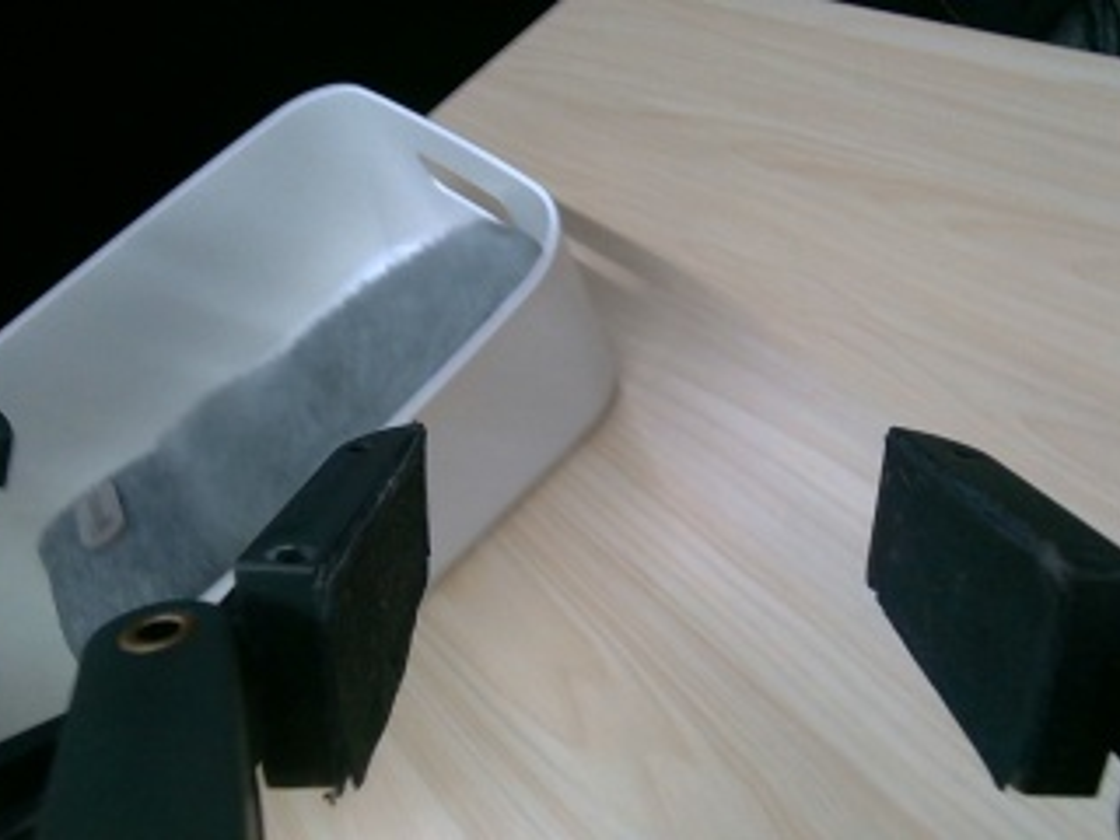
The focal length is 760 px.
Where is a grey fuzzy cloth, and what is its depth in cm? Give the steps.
Pixel: (148, 540)
Edges: (56, 612), (529, 239)
Apparent size = √((529 - 56)² + (612 - 239)²) = 602 px
Actual size ≈ 21.7 cm
Depth = focal length · actual size / apparent size = 760 · 21.7 / 602 = 27.4 cm
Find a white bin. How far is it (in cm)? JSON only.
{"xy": [348, 180], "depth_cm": 38.2}
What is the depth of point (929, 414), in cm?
27.6
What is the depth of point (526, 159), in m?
0.434
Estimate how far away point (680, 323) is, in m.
0.335
